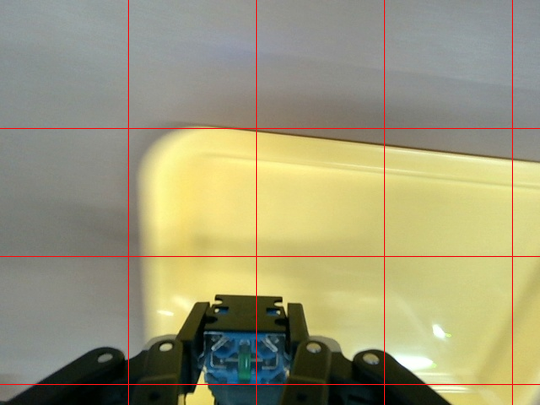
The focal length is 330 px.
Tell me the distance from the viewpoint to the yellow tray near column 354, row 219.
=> The camera is 23.3 cm from the yellow tray near column 354, row 219.
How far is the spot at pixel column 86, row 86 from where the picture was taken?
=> Its depth is about 18.8 cm.
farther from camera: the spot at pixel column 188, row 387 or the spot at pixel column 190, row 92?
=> The spot at pixel column 190, row 92.
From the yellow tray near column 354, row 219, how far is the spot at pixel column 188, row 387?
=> Estimated: 15.4 cm.
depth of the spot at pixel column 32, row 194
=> The camera is 21.1 cm from the spot at pixel column 32, row 194.
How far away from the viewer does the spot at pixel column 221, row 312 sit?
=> I'd estimate 14.5 cm.
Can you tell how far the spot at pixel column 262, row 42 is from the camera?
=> Looks like 18.5 cm.
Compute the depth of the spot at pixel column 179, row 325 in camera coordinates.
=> Somewhere near 23.9 cm.
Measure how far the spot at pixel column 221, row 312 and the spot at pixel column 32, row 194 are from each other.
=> They're about 15.9 cm apart.
